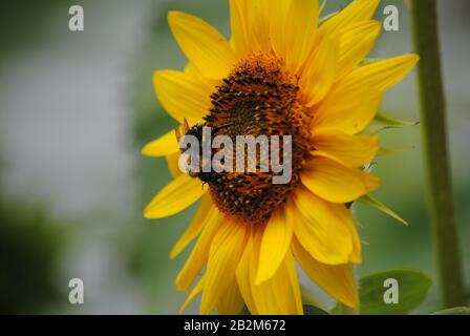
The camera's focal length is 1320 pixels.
Operator: What's the actual width across the bumblebee?
Robot: 0.9 cm
Operator: How far does the sunflower center disc extend at its longest?
Robot: 4.7 cm
Operator: Next: overall length of the bumblebee.
Robot: 2.0 cm
Operator: What's the distance from my viewpoint to the green leaf at <405, 292>?
Robot: 39.9 cm
Operator: From this vantage point, how far off is the bumblebee?
Robot: 37.7 cm
